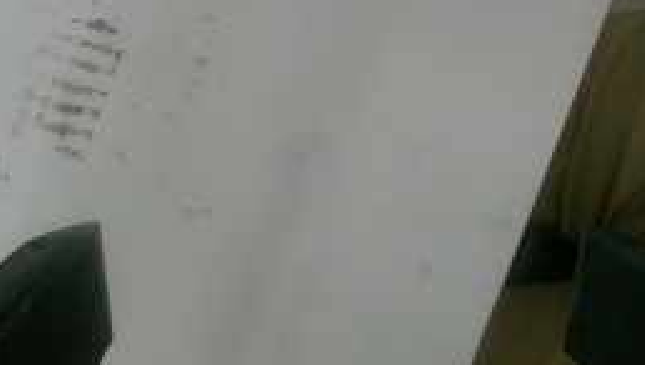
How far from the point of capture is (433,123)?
287 millimetres

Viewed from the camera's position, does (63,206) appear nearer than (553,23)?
Yes

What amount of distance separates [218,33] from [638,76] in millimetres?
307

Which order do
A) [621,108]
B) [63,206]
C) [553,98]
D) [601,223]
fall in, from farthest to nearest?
1. [601,223]
2. [621,108]
3. [553,98]
4. [63,206]

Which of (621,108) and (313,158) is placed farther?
(621,108)

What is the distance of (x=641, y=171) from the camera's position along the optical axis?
41.7 centimetres

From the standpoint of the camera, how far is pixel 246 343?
0.276 m

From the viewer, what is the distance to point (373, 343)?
0.924 ft

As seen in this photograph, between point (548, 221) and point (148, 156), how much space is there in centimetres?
35.7

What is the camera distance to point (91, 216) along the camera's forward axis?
271 millimetres

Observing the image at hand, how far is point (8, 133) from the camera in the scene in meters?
0.270

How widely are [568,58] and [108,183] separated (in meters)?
0.247

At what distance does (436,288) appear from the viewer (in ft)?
0.936

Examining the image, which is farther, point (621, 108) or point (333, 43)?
point (621, 108)

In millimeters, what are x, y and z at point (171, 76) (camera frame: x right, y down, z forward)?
(-78, -54, 277)

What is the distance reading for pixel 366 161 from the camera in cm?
28.4

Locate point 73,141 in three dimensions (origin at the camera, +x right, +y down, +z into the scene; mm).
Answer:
(-128, -21, 272)

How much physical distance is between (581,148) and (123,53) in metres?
0.334

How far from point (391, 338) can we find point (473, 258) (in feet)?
0.196

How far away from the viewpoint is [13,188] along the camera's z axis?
26.9cm

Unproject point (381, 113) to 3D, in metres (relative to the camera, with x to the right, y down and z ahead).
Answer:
(0.030, -0.035, 0.285)

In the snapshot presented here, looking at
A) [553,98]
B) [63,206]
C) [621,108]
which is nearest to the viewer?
[63,206]

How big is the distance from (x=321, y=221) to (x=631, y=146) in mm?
266
